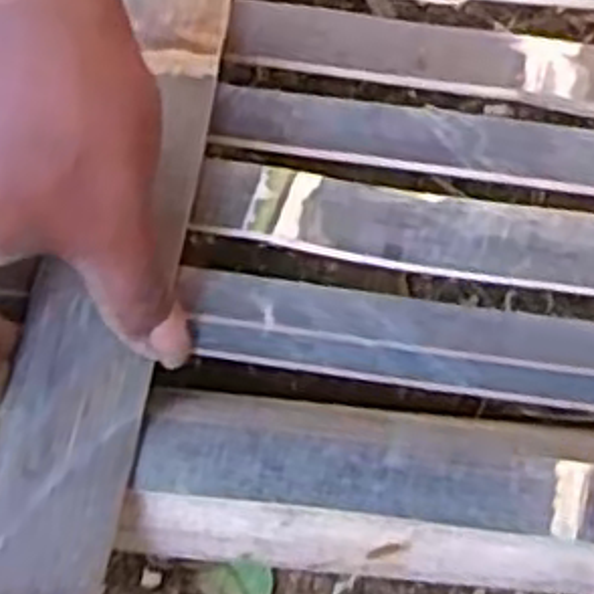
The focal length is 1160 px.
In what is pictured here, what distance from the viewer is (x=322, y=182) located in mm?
420

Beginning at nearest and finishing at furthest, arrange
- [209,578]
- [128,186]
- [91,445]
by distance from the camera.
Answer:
1. [128,186]
2. [91,445]
3. [209,578]

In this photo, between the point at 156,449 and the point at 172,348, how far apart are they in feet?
0.112

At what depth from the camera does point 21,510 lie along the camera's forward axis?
1.259 ft

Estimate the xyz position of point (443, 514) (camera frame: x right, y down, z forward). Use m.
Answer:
(0.048, 0.071, 0.374)

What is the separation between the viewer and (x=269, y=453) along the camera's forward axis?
38.8cm

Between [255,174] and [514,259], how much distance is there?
3.89 inches

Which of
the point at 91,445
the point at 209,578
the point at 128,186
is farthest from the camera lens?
the point at 209,578

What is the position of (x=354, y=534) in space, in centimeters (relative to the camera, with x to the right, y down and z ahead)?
(1.9, 8.0, 39.0)

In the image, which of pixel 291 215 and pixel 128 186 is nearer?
pixel 128 186

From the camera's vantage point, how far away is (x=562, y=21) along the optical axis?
50.9cm

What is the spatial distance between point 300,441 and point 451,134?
0.406 feet

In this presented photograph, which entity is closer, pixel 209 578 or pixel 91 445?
pixel 91 445

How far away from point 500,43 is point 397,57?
38 mm

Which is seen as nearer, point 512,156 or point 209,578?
point 512,156

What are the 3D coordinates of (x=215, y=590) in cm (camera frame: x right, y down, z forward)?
(-3.1, 11.3, 44.9)

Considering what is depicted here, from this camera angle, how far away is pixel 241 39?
442 mm

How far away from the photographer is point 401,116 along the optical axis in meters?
0.426

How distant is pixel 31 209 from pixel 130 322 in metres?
0.054

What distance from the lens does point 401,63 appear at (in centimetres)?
42.7

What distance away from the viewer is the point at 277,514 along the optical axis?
1.283 feet

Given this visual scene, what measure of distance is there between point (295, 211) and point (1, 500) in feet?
0.453

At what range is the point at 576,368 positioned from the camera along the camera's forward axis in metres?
0.375
